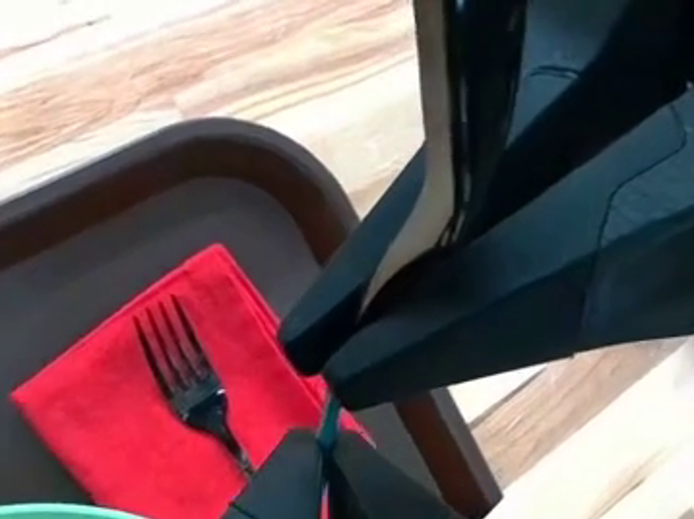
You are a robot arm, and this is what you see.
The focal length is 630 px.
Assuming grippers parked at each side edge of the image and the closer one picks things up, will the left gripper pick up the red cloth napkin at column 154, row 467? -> yes
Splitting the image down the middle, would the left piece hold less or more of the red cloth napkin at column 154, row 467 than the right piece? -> more
